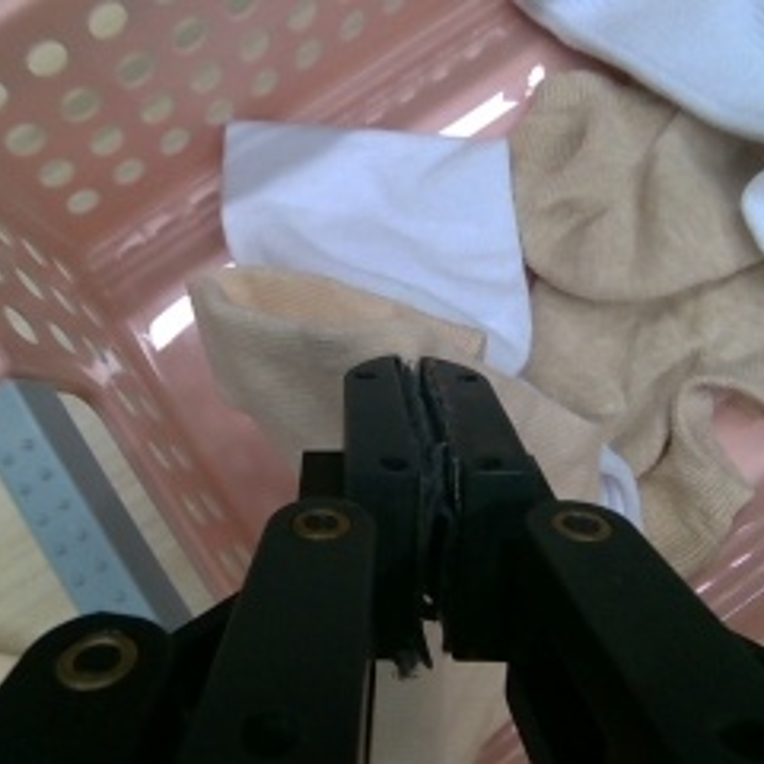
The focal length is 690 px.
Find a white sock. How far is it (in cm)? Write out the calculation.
Location: (370, 208)
Edges: (228, 236), (520, 258)
Apparent span = √((520 - 228)² + (258 - 236)²) = 293 px
True span ≈ 8.1 cm
Depth = focal length × true span / apparent span = 690 × 8.1 / 293 = 19.1 cm
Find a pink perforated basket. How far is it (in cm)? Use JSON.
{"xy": [33, 135], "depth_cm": 15.9}
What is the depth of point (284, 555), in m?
0.068
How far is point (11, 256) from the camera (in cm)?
15.3
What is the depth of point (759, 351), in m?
0.182
